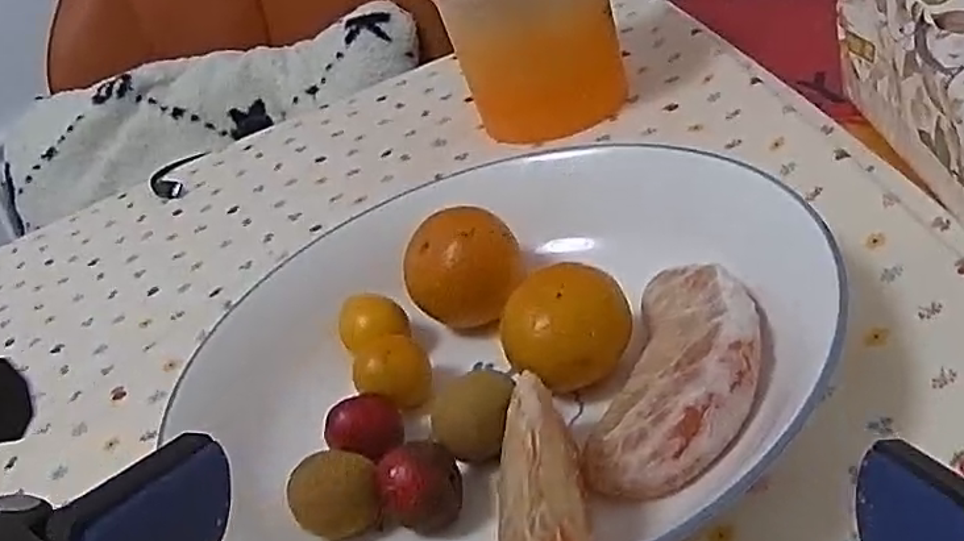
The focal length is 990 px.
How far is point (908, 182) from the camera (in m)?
0.338
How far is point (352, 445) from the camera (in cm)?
27.7
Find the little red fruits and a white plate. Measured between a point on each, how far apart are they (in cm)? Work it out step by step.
Little red fruits: at (419, 482), depth ≈ 25.1 cm
White plate: at (775, 209), depth ≈ 29.3 cm
Offset across the image ≈ 12.5 cm
Depth offset = 29.3 − 25.1 = 4.2 cm
Straight-line distance = √(offset across the image² + depth offset²) = √(12.5² + 4.2²) = 13.2 cm
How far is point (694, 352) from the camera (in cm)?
26.1
